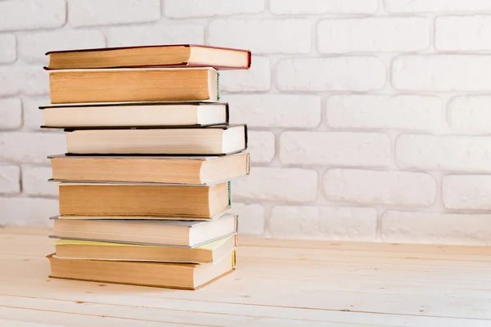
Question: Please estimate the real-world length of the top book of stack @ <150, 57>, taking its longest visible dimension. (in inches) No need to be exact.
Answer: 10 in

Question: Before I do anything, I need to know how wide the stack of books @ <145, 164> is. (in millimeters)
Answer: 243 mm

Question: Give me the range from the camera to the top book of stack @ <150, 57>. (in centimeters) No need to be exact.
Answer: 123 cm

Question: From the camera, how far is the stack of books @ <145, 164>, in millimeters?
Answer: 1243 mm

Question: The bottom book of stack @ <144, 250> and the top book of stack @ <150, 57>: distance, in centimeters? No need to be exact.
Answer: 24 cm

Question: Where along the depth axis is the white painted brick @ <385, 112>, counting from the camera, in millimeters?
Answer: 1543 mm

